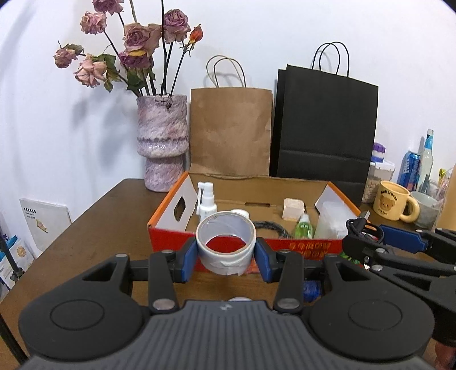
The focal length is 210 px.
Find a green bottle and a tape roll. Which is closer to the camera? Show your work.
Green bottle: pixel (304, 230), depth ≈ 34.2 cm
Tape roll: pixel (225, 222), depth ≈ 16.7 cm
Compare the depths: 16.7 < 34.2
Answer: tape roll
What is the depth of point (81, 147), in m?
0.61
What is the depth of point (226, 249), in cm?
26.2
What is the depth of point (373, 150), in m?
0.47
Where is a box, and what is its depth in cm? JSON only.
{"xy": [174, 221], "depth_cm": 33.9}
